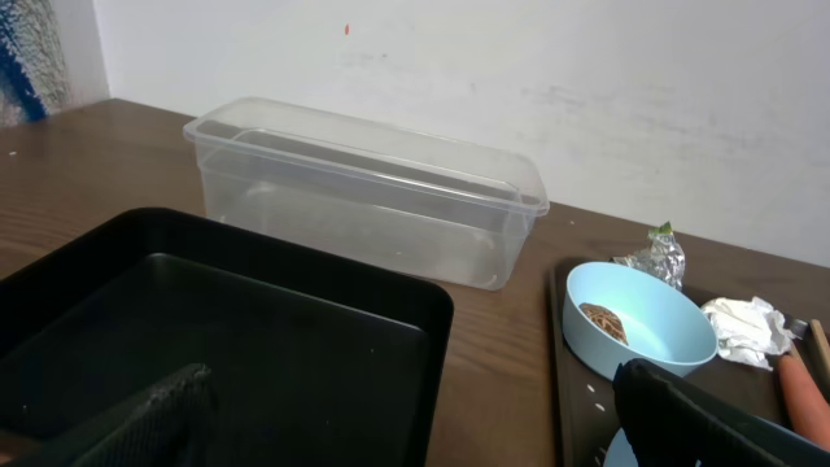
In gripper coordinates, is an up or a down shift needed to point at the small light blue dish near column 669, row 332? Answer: down
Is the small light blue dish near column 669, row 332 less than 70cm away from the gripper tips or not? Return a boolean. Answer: true
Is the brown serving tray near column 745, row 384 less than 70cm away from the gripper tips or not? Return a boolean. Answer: true
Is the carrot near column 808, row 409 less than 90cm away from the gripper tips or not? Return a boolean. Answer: true
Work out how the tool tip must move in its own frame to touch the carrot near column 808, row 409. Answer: 29.1cm to the right / 18.2cm down / 15.3cm forward
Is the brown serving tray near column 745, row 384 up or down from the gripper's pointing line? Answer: down
